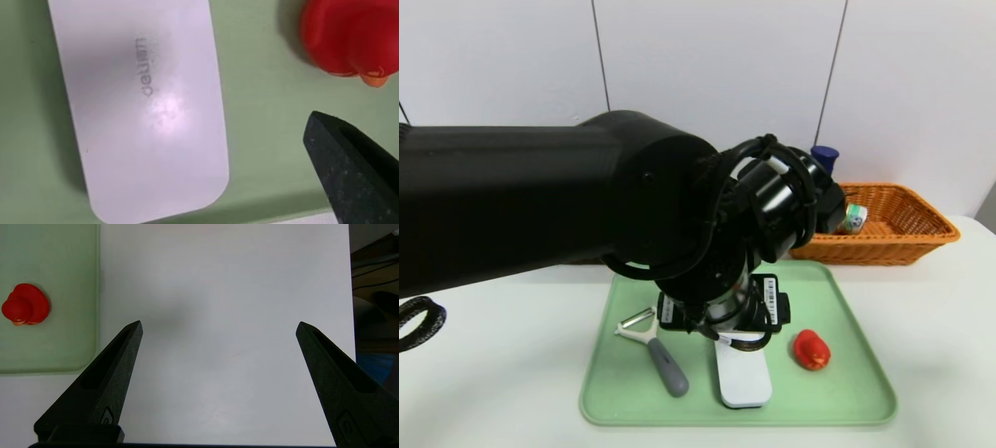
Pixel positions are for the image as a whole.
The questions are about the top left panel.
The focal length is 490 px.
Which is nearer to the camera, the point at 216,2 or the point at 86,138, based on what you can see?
the point at 86,138

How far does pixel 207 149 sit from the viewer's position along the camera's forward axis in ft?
0.666

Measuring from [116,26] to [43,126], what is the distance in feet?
0.195

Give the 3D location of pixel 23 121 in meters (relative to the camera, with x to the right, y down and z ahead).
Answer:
(-0.077, 0.004, 0.203)

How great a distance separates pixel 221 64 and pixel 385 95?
86 millimetres

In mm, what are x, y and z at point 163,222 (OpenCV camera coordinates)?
(-18, 52, 231)

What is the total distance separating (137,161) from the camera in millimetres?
193

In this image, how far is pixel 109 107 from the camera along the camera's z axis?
0.184m

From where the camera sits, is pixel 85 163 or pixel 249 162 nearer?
pixel 85 163

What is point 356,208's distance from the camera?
4.28 inches

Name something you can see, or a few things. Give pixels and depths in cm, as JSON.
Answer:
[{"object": "white case", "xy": [136, 59], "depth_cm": 18.5}]

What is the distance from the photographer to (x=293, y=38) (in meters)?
0.241

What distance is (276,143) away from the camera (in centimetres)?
24.7

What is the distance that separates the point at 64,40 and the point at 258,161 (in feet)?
0.378

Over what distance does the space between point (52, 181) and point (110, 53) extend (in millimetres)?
70

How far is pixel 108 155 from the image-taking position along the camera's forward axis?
0.189 metres

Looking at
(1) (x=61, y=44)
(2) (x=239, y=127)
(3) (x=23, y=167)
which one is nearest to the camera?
(1) (x=61, y=44)

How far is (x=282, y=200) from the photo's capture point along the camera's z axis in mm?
253
